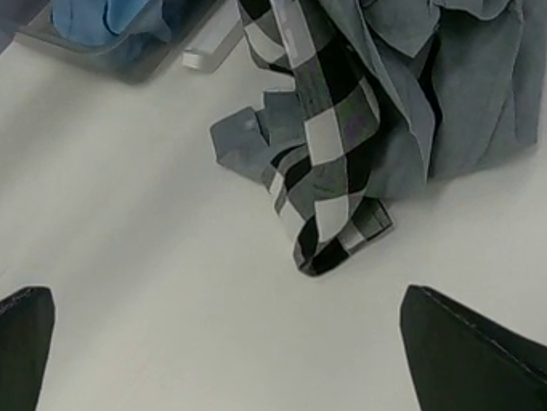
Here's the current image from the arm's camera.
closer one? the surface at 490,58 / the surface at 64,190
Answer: the surface at 490,58
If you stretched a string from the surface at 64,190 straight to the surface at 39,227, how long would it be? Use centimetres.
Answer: 4.7 centimetres
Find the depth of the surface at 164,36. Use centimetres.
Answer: 69.0 centimetres
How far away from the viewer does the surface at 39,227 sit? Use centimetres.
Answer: 62.9 centimetres
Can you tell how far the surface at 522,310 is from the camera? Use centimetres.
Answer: 44.5 centimetres
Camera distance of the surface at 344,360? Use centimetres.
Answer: 46.3 centimetres
